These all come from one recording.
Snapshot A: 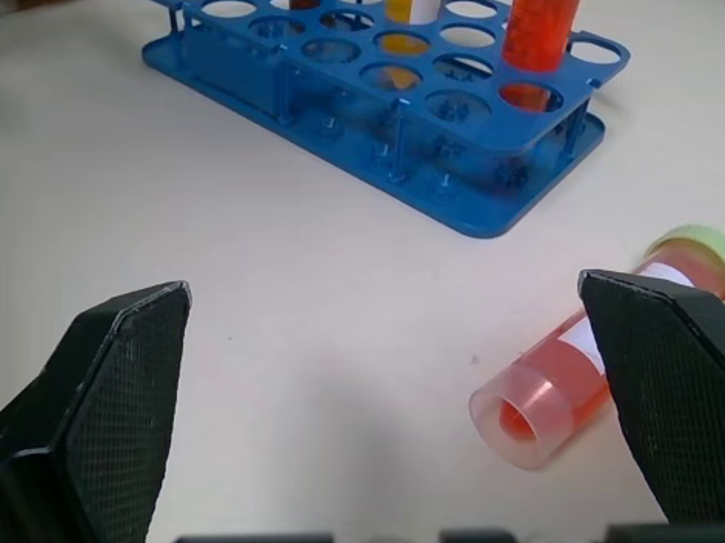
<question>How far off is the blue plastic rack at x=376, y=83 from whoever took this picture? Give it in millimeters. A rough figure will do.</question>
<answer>about 269 millimeters</answer>
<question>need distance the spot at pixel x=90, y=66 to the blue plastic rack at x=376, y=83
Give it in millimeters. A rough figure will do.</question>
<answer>about 175 millimeters</answer>
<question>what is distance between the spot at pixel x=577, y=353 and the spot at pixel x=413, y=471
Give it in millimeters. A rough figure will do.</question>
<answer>about 61 millimeters</answer>
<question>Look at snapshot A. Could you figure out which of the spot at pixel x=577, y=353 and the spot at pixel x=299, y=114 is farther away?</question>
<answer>the spot at pixel x=299, y=114</answer>
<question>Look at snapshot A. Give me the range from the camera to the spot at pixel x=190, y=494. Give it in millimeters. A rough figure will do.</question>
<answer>about 172 millimeters</answer>
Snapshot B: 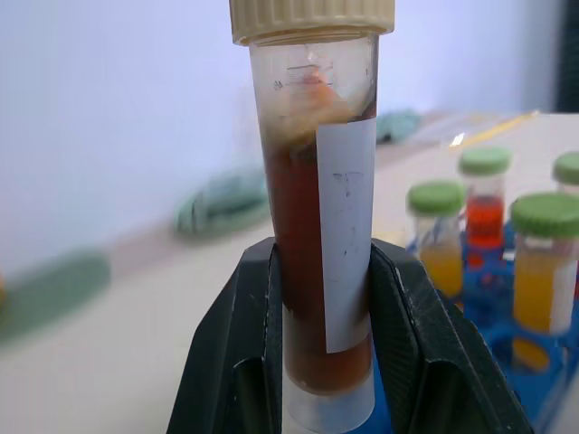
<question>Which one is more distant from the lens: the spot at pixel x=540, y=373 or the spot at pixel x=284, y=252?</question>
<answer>the spot at pixel x=540, y=373</answer>
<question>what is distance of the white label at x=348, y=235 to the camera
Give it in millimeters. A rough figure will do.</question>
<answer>about 76 millimeters</answer>
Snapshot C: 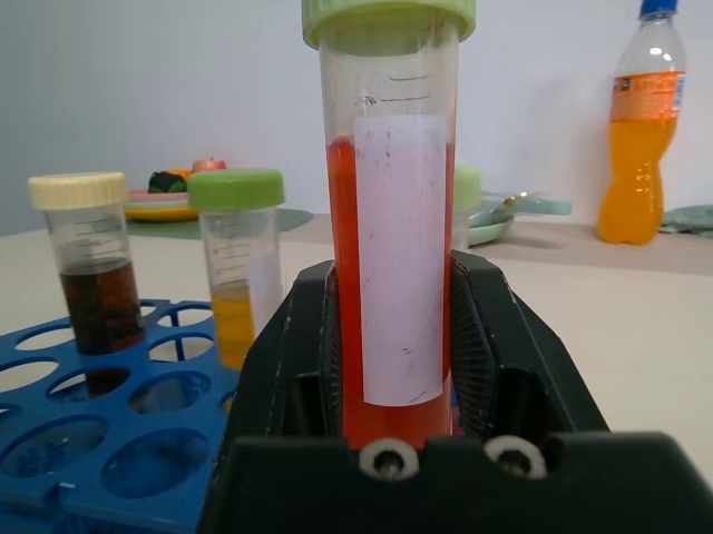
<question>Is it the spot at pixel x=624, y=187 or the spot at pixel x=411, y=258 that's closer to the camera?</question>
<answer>the spot at pixel x=411, y=258</answer>
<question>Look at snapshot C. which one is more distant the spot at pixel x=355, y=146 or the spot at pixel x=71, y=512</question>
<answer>the spot at pixel x=71, y=512</answer>
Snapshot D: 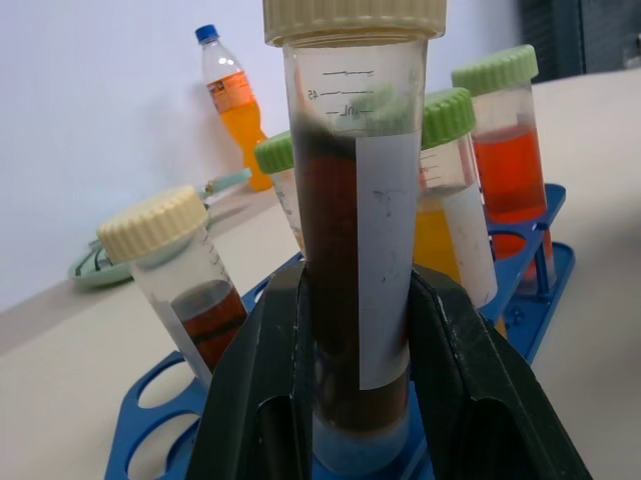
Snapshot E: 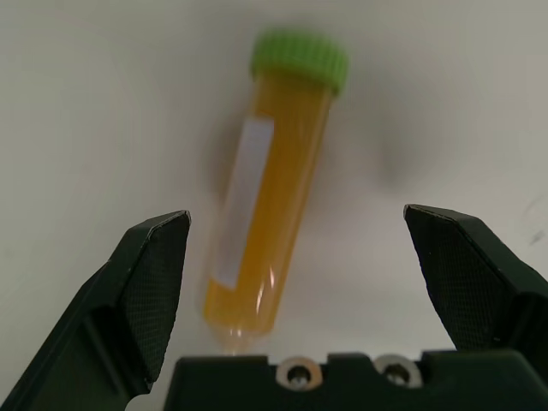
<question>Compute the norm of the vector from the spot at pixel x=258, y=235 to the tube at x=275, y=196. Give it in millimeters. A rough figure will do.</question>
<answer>about 15 millimeters</answer>
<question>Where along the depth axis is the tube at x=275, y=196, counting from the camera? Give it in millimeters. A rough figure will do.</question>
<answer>about 116 millimeters</answer>
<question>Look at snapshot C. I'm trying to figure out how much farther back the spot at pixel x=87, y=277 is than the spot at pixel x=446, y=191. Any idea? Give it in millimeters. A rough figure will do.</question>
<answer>about 89 millimeters</answer>
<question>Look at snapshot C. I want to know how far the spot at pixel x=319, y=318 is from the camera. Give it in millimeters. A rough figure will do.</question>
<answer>about 76 millimeters</answer>
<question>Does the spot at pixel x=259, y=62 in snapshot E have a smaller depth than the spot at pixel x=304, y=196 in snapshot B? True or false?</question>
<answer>false</answer>
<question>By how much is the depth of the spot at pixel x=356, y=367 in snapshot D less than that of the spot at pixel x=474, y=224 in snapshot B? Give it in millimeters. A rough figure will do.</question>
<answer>201 millimeters</answer>
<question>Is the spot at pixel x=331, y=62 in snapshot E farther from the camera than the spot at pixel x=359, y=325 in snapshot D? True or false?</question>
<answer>true</answer>
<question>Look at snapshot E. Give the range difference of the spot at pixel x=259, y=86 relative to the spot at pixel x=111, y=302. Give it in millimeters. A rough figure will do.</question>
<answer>about 57 millimeters</answer>
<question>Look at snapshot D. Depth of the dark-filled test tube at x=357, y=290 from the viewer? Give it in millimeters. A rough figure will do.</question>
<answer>about 79 millimeters</answer>
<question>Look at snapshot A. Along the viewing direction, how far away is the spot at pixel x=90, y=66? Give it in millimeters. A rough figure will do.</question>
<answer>about 336 millimeters</answer>
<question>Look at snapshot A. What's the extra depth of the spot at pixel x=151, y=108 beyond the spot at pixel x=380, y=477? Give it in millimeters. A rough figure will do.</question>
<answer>about 132 millimeters</answer>
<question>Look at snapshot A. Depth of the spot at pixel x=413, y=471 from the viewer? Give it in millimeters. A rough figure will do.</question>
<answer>about 184 millimeters</answer>
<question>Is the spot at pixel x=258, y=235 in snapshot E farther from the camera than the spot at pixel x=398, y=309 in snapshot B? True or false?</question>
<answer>true</answer>
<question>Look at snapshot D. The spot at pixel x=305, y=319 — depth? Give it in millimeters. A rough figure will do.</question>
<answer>about 78 millimeters</answer>
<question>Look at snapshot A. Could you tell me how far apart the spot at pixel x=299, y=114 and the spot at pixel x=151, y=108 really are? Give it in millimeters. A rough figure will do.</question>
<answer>about 78 millimeters</answer>
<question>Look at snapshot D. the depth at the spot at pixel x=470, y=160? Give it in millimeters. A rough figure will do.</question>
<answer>about 135 millimeters</answer>
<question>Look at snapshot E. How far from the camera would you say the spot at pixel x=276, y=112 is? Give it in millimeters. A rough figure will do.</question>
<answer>about 113 millimeters</answer>
